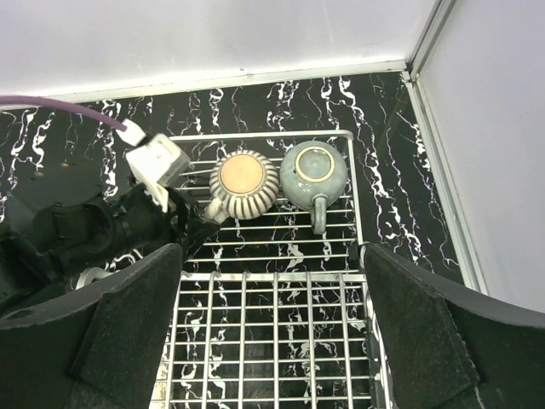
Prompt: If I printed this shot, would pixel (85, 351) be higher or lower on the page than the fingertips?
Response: lower

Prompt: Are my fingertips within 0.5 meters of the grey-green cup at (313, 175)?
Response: yes

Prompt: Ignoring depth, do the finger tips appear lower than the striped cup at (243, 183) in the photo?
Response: yes

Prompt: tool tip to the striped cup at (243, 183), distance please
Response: 0.313 meters

